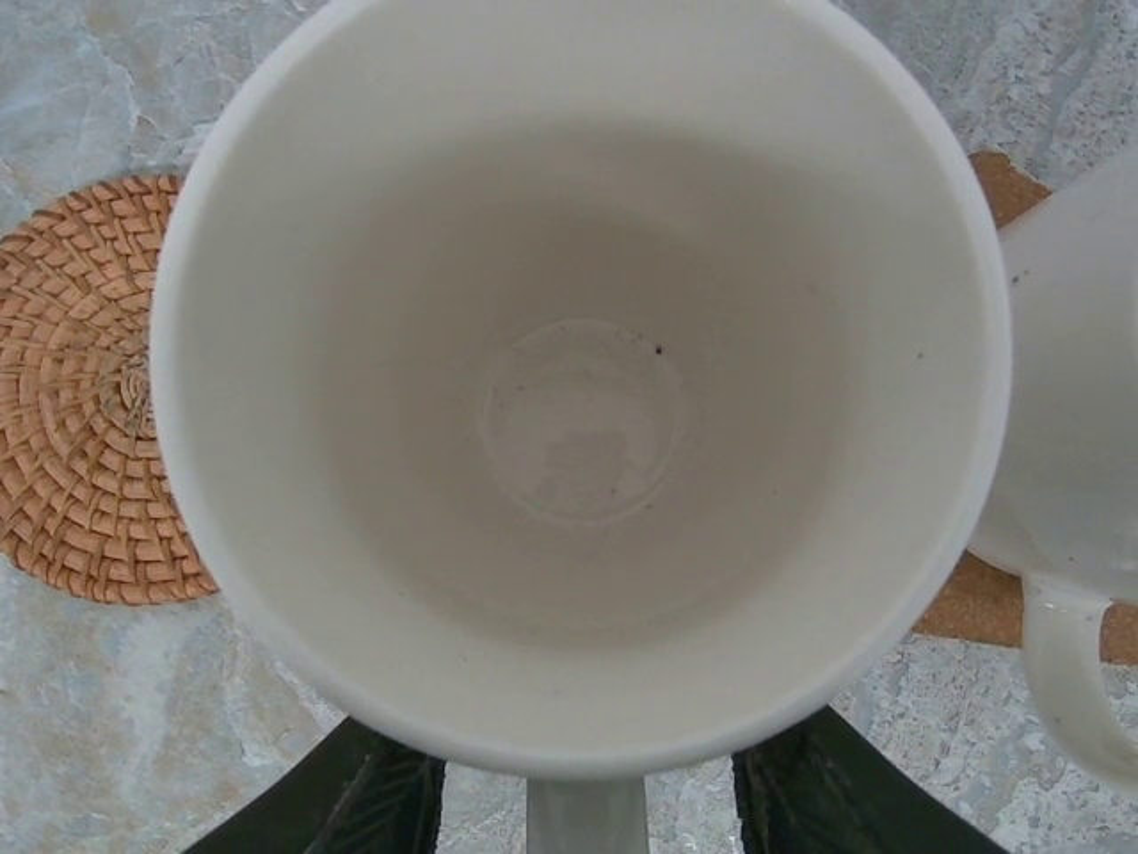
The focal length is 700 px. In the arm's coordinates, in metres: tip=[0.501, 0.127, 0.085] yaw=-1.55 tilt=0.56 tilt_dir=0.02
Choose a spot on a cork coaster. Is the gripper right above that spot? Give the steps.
Cork coaster: at (978, 605)
Spot straight below the gripper: (590, 682)
Gap right in the picture ~ 0.091 m
Gap up in the picture ~ 0.000 m
Picture right, in the arm's axes = (cos(yaw), sin(yaw)) = (cos(-1.55), sin(-1.55)) = (0.021, -1.000)
Picture up, in the arm's axes = (-sin(yaw), cos(yaw)) = (1.000, 0.021)
Move = gap right * picture right + gap up * picture up = 0.091 * (0.021, -1.000) + 0.000 * (1.000, 0.021) = (0.002, -0.091) m
Target = tip + move = (0.501, 0.127) + (0.002, -0.091) = (0.503, 0.036) m
Distance to move = sqrt(0.002**2 + (-0.091)**2) = 0.091 m
Lined up (within 0.02 m)? 0.091 >= 0.02, so no
